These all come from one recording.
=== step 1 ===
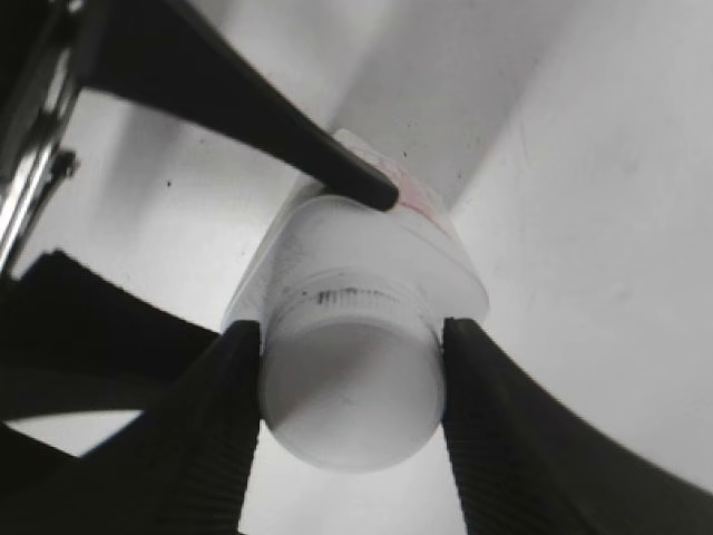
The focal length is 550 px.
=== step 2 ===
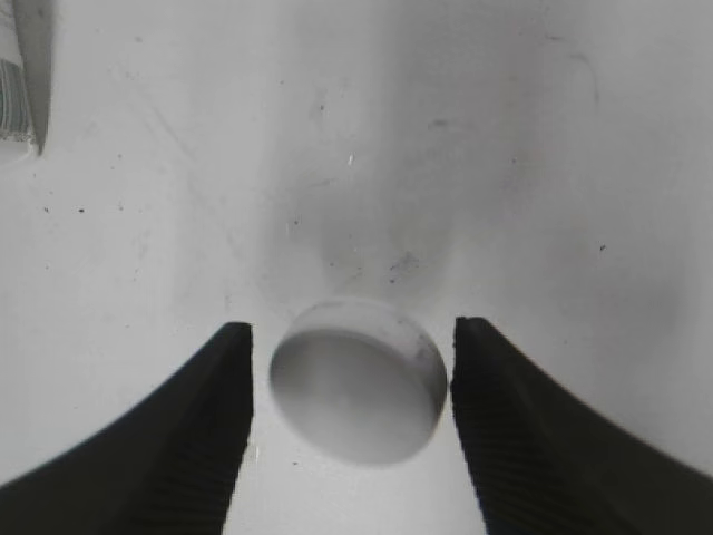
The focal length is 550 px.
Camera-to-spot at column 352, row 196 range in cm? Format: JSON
{"estimate_cm": 16.5}
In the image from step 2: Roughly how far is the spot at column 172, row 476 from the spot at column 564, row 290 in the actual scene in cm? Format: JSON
{"estimate_cm": 12.7}
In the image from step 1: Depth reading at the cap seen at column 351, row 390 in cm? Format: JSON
{"estimate_cm": 10.7}
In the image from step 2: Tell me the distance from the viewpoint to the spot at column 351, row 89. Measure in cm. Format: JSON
{"estimate_cm": 16.0}
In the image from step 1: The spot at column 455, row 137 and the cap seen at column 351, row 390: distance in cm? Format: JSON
{"estimate_cm": 13.5}
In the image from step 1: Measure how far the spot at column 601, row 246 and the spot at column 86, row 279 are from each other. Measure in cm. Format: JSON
{"estimate_cm": 19.2}
